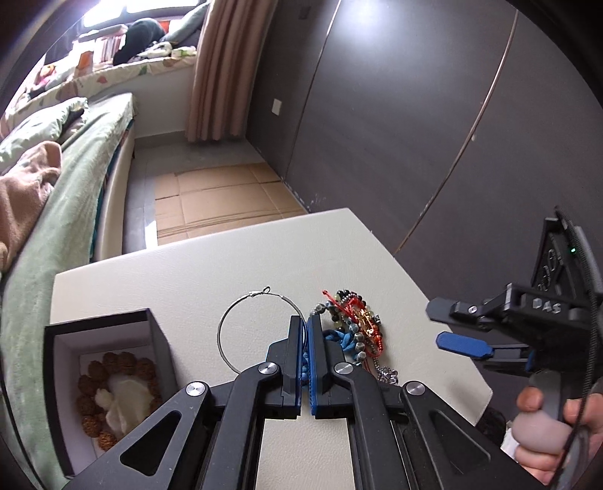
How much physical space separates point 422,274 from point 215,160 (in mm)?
1266

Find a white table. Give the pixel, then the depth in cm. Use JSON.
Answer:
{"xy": [233, 259], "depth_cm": 25.0}

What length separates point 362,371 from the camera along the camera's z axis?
0.079 m

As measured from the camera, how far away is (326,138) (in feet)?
2.800

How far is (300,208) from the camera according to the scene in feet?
3.613

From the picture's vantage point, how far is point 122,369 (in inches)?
5.05

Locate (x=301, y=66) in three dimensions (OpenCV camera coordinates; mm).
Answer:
(-10, -950, 829)

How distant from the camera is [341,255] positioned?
0.294m

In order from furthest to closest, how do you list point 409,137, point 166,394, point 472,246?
point 409,137, point 472,246, point 166,394

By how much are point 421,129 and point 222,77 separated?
3.964 ft

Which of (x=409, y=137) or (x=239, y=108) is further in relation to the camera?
(x=239, y=108)

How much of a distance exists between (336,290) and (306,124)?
3.115 ft

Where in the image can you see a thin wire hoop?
(259,332)

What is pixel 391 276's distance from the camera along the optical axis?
11.37 inches

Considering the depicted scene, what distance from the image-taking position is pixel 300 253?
0.919 ft

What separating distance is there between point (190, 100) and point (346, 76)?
3.185 feet

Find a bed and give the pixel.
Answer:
(75, 180)

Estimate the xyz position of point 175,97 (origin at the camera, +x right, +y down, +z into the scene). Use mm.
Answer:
(-834, -1074, 1048)

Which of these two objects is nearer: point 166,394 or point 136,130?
point 166,394

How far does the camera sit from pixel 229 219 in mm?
942

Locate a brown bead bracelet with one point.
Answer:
(114, 400)
